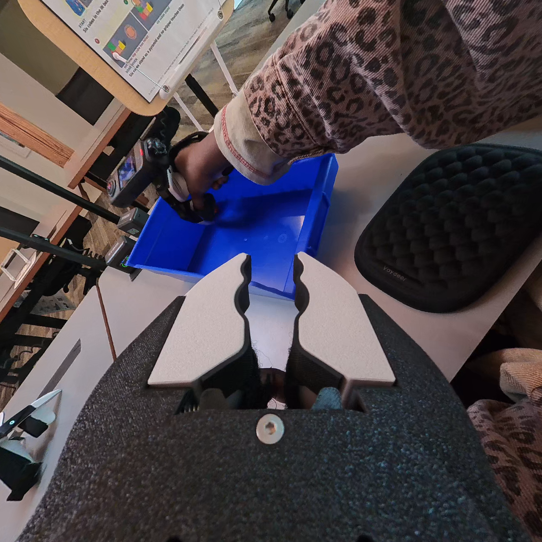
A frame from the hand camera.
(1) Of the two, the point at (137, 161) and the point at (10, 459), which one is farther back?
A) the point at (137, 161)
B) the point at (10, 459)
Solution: B
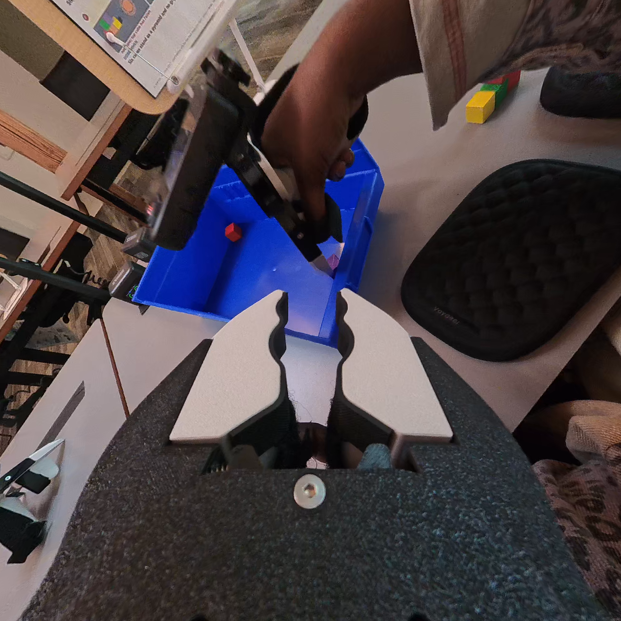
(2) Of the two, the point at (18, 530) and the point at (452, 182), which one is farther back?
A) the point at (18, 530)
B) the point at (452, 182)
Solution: A
